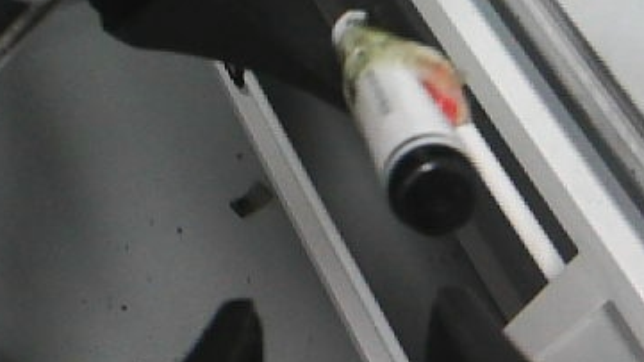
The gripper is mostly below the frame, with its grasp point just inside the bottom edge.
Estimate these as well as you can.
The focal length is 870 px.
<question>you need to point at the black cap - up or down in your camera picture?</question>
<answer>up</answer>
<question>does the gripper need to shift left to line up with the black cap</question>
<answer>no</answer>
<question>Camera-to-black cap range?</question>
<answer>13.5 centimeters</answer>
